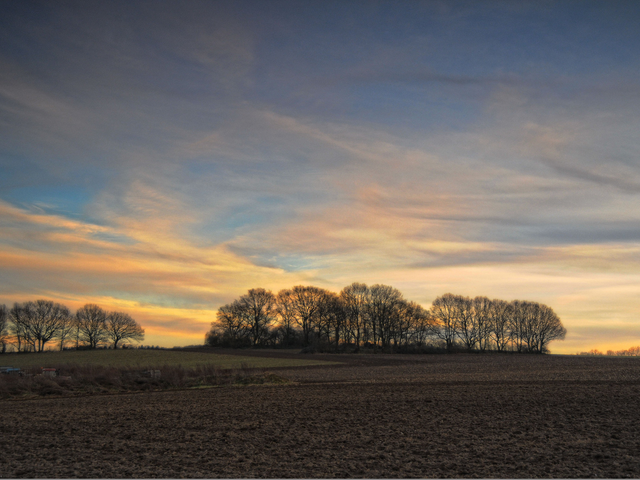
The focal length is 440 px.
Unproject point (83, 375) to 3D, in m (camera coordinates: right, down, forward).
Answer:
(-18.55, 10.68, 35.12)

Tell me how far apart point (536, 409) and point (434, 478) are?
35.6 ft

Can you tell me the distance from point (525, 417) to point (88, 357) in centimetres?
7475

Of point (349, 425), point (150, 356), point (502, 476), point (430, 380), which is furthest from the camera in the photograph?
point (150, 356)

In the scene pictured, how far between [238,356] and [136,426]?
6191 cm

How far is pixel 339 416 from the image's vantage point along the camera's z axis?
19.9 metres

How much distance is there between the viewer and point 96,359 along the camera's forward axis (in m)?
70.9

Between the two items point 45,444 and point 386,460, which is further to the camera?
point 45,444

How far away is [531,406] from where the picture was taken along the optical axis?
20510mm

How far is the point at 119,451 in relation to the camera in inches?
585

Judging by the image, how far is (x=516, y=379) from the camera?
114 feet

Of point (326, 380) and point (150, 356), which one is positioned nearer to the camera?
point (326, 380)

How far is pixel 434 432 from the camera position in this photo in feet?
52.4

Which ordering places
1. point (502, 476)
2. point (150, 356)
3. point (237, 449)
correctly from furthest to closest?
point (150, 356) > point (237, 449) > point (502, 476)

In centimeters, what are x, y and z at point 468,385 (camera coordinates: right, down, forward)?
(1033, 1012, 3041)

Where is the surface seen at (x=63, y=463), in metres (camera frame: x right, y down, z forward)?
(-7.73, 6.76, 13.54)

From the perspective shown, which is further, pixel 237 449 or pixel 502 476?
pixel 237 449

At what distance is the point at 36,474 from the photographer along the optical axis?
12540mm

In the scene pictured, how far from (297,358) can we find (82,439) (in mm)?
63042

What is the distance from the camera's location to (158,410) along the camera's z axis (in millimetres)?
22850

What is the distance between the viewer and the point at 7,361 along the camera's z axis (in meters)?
67.6

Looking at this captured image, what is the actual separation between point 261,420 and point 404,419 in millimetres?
6248

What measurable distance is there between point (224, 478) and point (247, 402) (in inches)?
554
